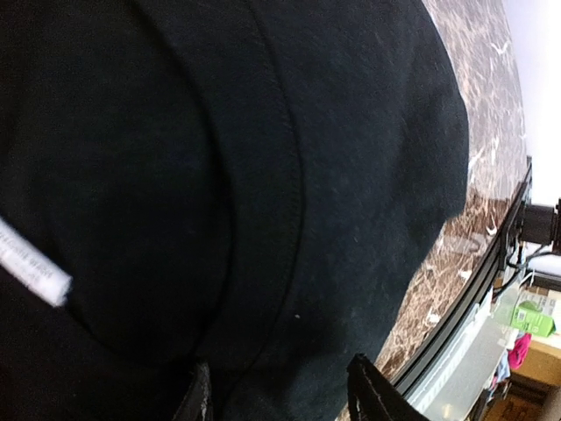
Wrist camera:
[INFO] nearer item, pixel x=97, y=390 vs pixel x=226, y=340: Pixel x=97, y=390
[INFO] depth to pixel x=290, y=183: 10 cm
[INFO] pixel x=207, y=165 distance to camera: 8 cm
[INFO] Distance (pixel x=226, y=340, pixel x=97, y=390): 5 cm
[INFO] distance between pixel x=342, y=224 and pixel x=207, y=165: 6 cm
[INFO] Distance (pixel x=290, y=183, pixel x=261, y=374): 7 cm
